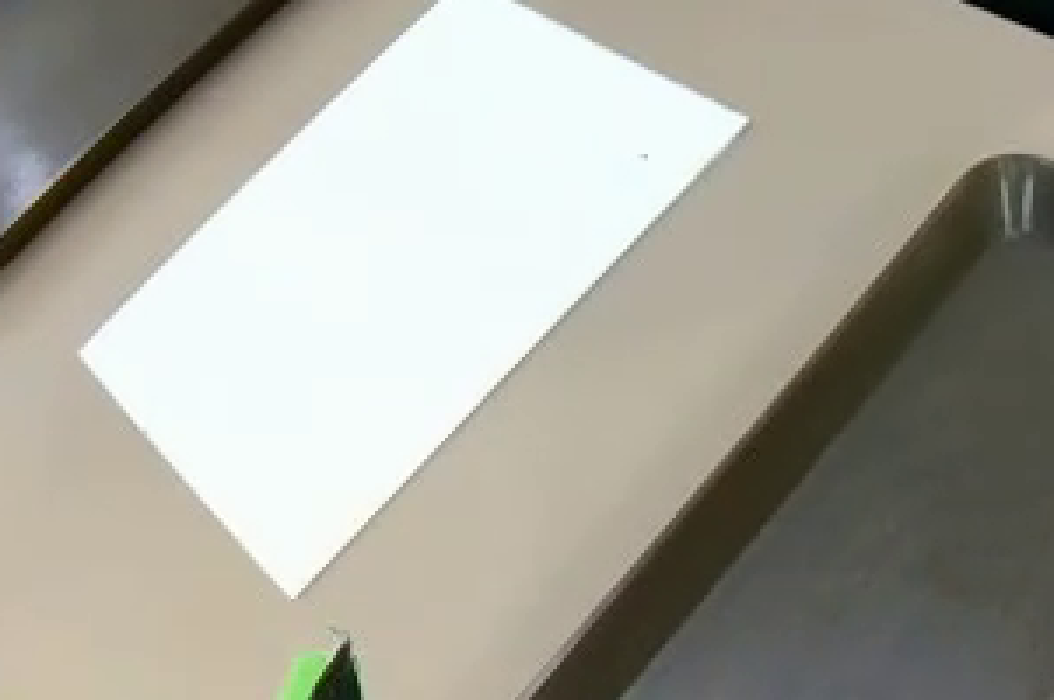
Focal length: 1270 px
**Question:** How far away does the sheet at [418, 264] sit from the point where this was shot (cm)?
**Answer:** 58.2 cm.

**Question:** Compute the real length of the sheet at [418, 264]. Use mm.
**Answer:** 295 mm.

